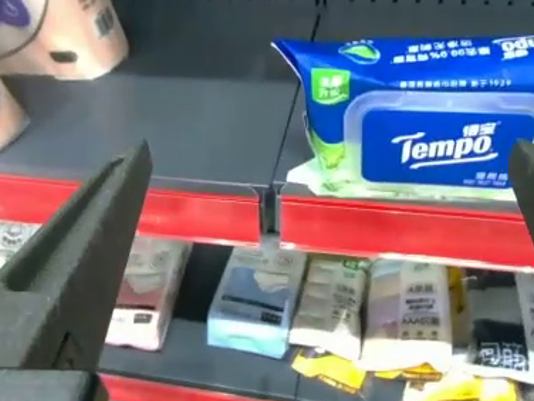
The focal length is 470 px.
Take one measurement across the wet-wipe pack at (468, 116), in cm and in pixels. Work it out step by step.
Physical size ≈ 10.1 cm
Edges: (464, 38), (473, 195)
Apparent size = sqrt((473 - 464)^2 + (195 - 38)^2) = 157 px
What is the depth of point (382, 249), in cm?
34.4
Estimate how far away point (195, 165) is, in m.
0.358
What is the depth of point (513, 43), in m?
0.264
